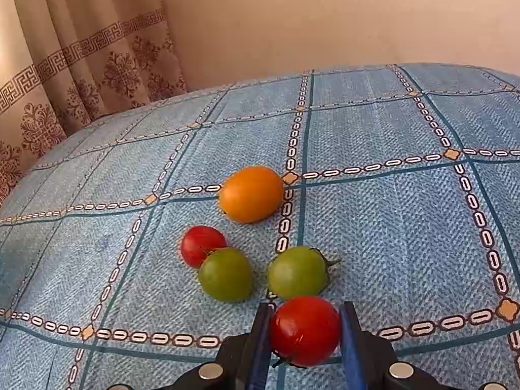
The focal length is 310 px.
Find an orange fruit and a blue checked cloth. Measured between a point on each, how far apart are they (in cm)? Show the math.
Orange fruit: pixel (251, 194), depth ≈ 19.3 cm
Blue checked cloth: pixel (492, 244), depth ≈ 15.9 cm
Offset in the image plane ≈ 14.7 cm
Depth offset = 19.3 - 15.9 = 3.4 cm
Distance = sqrt(offset in the image plane^2 + depth offset^2) = sqrt(14.7^2 + 3.4^2) = 15.1 cm
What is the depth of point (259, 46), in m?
0.91
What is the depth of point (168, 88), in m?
0.96
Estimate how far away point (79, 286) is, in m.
0.19
